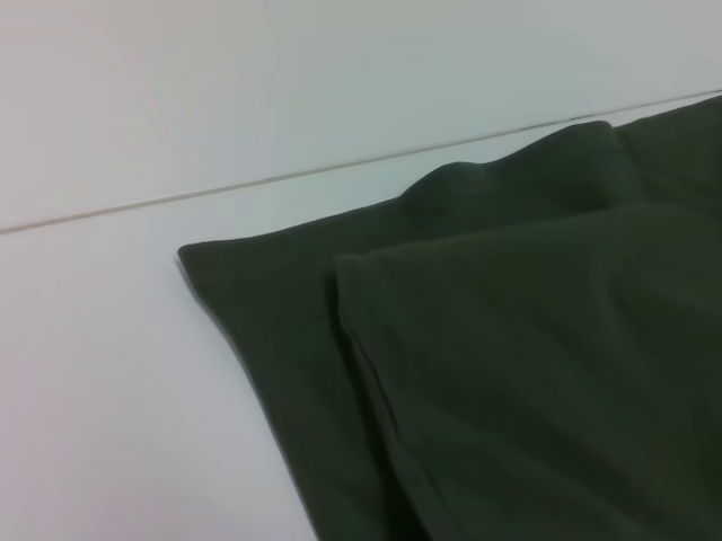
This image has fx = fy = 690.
Which has the larger distance to the camera, the spot at pixel column 76, row 79 or the shirt at column 508, row 371? spot at pixel column 76, row 79
At what distance from the camera does the spot at pixel column 570, row 240 appear? (Unit: m) Just the number. 0.317
Tell which is farther away: the spot at pixel column 47, row 19 or the spot at pixel column 209, row 365. spot at pixel column 47, row 19
Is the spot at pixel column 405, row 283 further back in the scene than the spot at pixel column 521, row 53? (yes/no) no
What depth does the camera see the spot at pixel column 495, row 478 at? (Unit: m) Just the number. 0.241
Now find how far the spot at pixel column 495, row 478 is from the shirt at column 508, row 371. (Unit: m) Just the number. 0.044
